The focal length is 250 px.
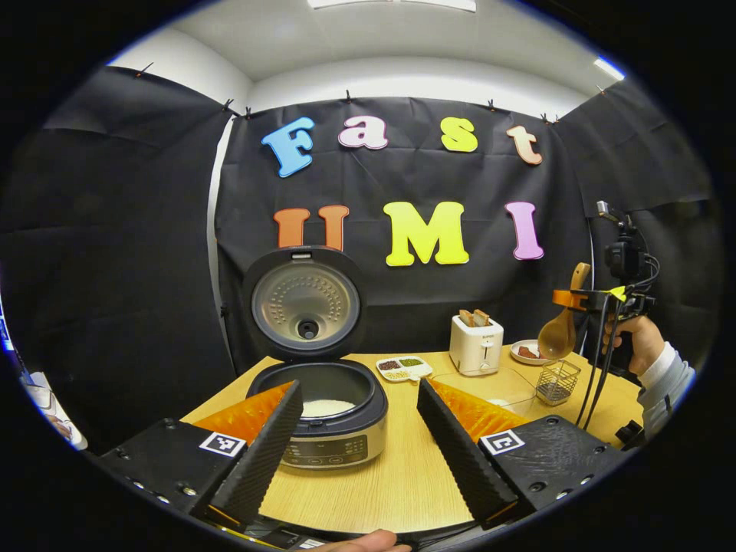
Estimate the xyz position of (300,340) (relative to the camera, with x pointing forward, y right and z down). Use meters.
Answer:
(0.445, -0.131, 0.140)

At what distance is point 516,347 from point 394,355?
1.444 ft

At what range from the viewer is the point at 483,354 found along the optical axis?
0.563 metres

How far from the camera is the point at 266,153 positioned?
3.047 ft

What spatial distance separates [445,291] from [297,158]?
89.9 centimetres

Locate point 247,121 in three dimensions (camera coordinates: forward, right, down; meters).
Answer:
(0.917, -0.628, -0.920)

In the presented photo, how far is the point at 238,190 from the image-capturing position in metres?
0.929

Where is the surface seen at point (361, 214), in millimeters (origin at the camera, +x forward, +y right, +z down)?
(940, -26, -277)

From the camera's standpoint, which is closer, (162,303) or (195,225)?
(162,303)

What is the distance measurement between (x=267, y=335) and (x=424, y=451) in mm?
377

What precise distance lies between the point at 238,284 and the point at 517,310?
1173mm

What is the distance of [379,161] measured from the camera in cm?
92.4

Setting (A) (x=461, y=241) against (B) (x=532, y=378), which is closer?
(B) (x=532, y=378)

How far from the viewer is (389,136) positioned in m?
0.917

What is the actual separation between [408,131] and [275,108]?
0.699 m

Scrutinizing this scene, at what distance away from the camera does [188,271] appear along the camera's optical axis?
77.6 cm

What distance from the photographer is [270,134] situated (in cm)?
92.1

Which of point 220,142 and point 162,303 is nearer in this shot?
point 162,303

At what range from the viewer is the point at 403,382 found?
60.7cm

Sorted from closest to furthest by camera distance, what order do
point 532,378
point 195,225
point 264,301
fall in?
point 264,301 < point 532,378 < point 195,225

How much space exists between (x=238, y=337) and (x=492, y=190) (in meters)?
1.331

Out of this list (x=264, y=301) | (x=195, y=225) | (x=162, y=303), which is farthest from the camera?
(x=195, y=225)

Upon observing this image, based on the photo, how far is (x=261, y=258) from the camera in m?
0.376
